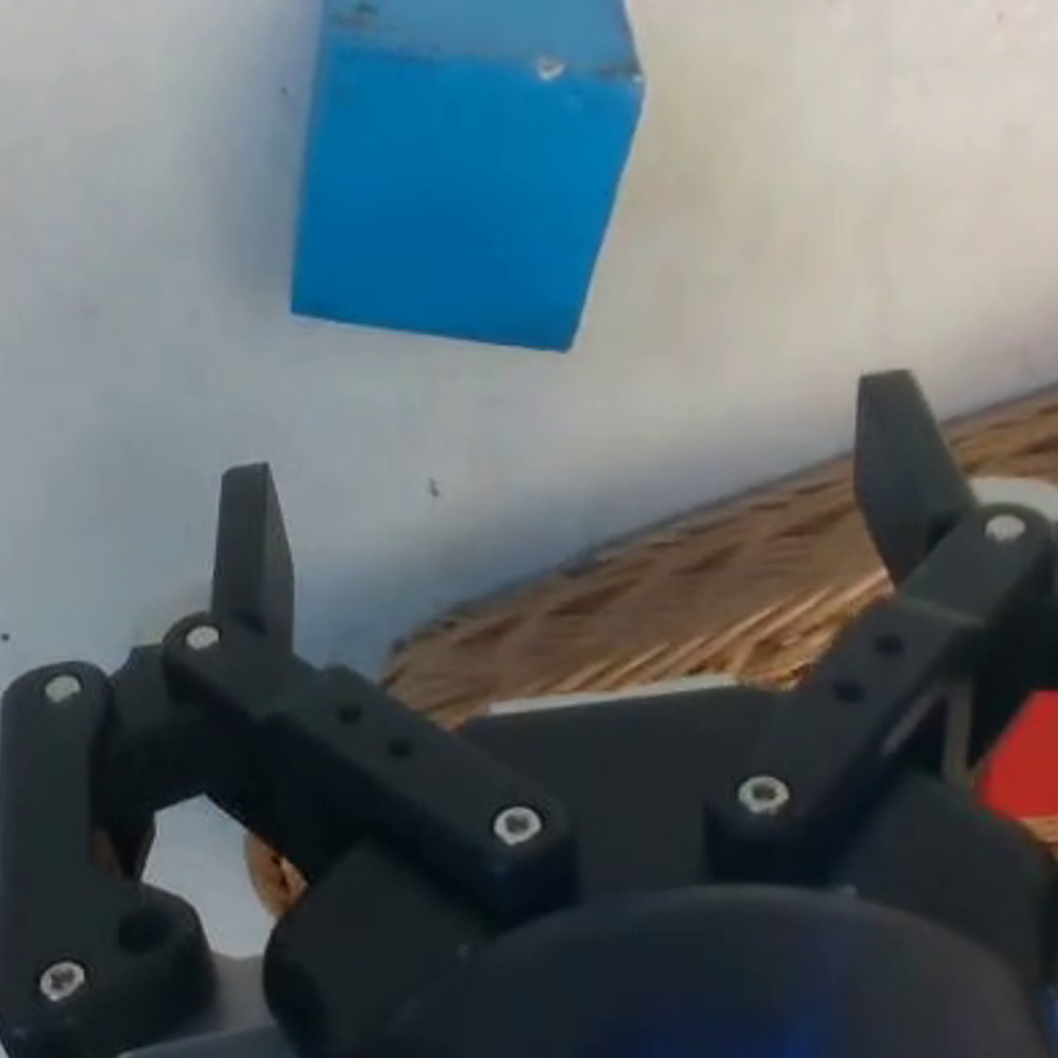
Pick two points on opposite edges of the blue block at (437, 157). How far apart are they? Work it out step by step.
Physical size ≈ 5.0 cm
Edges: (305, 141), (618, 180)
Apparent size = sqrt((618 - 305)^2 + (180 - 141)^2) = 315 px
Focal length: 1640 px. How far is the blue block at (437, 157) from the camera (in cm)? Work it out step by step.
Distance from the camera = focal length * physical size / apparent size = 1640 * 5.0 / 315 = 26.0 cm
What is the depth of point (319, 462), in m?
0.36
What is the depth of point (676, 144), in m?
0.31
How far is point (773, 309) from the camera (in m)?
0.34
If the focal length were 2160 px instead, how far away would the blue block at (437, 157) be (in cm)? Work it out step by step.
Distance from the camera = focal length * physical size / apparent size = 2160 * 5.0 / 315 = 34.3 cm
